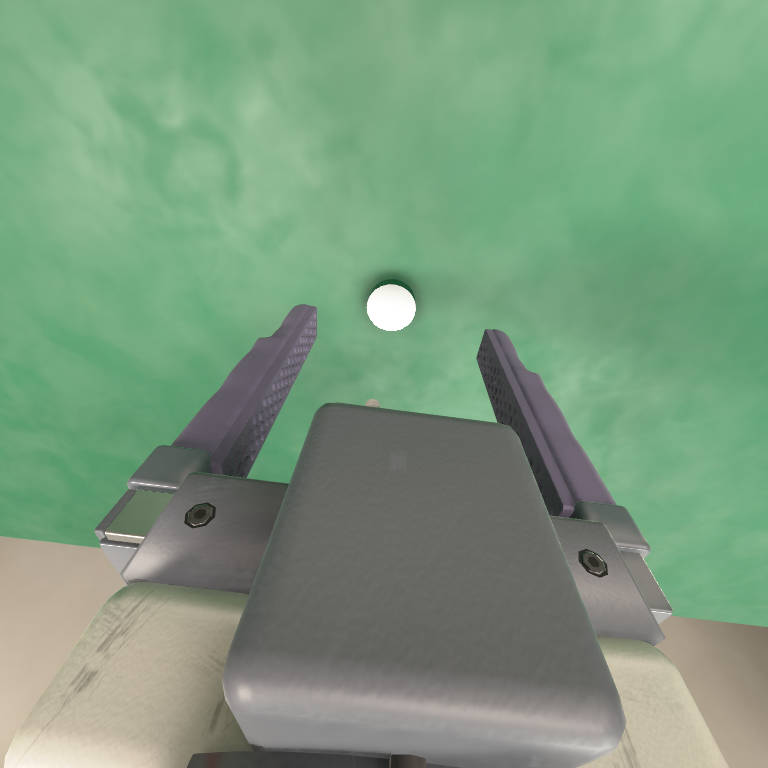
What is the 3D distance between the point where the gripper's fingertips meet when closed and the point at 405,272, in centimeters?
5.7

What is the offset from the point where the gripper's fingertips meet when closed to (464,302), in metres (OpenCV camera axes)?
(0.043, -0.026, 0.046)

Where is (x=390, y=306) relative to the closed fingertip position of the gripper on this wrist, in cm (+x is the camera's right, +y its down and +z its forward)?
(-0.3, -2.2, 4.0)

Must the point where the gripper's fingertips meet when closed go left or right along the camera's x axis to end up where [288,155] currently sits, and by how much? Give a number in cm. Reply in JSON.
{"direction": "left", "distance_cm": 5.7}

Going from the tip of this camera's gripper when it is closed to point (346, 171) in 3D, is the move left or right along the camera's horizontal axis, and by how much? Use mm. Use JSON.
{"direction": "left", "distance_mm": 27}

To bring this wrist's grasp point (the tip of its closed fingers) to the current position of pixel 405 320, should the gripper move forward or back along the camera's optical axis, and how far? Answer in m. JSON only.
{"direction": "forward", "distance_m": 0.044}

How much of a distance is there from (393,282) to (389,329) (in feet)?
0.096

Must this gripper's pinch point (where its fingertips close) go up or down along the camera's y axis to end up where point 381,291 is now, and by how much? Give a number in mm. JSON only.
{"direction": "up", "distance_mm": 30}

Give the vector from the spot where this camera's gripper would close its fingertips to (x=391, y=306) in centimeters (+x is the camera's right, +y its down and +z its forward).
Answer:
(-0.3, -2.2, 4.0)

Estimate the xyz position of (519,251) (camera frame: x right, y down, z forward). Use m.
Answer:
(0.078, -0.076, 0.193)

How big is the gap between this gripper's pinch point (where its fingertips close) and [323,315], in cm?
7.6

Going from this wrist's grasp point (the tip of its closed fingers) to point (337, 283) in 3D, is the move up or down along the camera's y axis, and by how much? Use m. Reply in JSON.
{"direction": "up", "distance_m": 0.037}

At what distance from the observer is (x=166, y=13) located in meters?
0.147

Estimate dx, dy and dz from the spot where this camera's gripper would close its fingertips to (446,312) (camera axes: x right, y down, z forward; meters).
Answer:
(0.033, -0.021, 0.050)

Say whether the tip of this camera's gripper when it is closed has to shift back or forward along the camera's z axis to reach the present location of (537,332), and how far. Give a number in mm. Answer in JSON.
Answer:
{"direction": "forward", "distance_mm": 54}

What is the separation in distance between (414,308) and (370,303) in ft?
0.089

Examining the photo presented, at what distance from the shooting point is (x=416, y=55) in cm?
15.0

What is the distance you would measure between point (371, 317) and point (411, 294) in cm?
2.9

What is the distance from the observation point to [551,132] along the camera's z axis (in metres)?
0.162

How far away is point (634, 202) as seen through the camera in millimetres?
176
